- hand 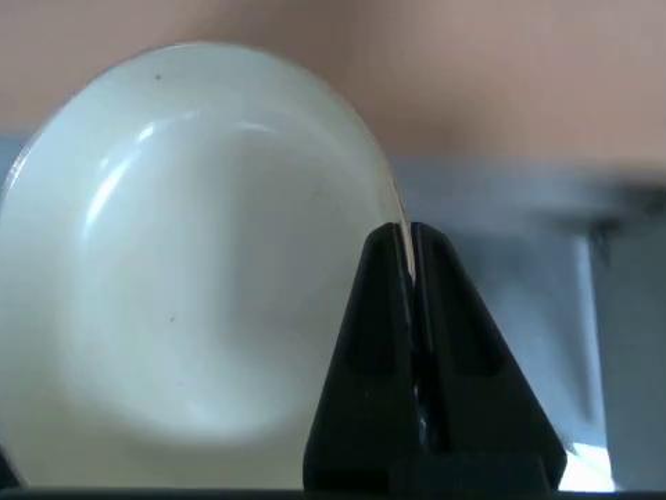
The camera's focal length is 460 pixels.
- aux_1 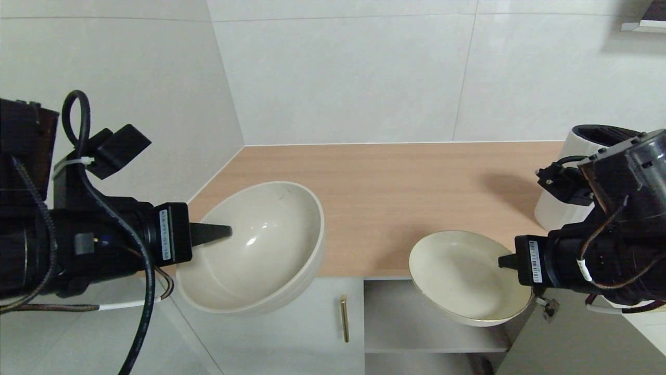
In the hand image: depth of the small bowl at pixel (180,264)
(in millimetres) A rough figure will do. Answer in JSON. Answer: {"answer_mm": 256}
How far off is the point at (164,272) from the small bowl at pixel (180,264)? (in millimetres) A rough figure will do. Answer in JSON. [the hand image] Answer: {"answer_mm": 11}
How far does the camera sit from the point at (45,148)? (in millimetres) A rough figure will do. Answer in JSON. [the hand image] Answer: {"answer_mm": 260}
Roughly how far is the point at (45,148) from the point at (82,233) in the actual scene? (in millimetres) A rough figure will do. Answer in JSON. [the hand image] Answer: {"answer_mm": 51}
